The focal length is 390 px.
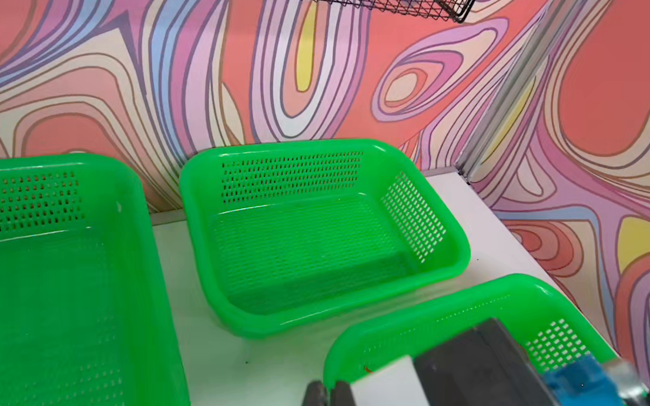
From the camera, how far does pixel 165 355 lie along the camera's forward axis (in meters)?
0.36

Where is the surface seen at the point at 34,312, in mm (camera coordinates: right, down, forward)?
(-323, 112, 443)

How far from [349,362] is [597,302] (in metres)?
0.55

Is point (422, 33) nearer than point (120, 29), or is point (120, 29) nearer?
point (120, 29)

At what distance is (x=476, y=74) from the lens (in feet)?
2.41

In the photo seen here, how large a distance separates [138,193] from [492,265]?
57.5 cm

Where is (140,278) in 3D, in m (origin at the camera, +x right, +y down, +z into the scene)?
(-0.197, 0.075, 0.425)

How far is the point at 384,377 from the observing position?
100mm

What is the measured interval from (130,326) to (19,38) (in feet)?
1.00

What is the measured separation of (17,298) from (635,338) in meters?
0.91

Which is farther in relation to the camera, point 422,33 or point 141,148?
point 422,33

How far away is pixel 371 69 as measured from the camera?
2.021 feet

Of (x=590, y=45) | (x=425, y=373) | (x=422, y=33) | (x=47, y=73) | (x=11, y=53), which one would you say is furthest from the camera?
(x=590, y=45)

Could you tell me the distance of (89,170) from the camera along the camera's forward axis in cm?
48.7

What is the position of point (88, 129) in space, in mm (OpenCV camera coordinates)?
(-289, -85, 477)

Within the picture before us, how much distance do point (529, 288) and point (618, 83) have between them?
359mm

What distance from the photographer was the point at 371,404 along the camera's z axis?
96 millimetres

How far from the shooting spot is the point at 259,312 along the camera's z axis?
519 mm

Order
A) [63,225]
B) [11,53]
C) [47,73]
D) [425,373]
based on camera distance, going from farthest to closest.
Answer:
[63,225] > [47,73] > [11,53] > [425,373]

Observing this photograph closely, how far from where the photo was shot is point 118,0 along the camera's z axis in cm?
40.3

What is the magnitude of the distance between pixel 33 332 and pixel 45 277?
66 millimetres

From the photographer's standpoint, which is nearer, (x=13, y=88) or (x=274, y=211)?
(x=13, y=88)

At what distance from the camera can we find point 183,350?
18.27 inches
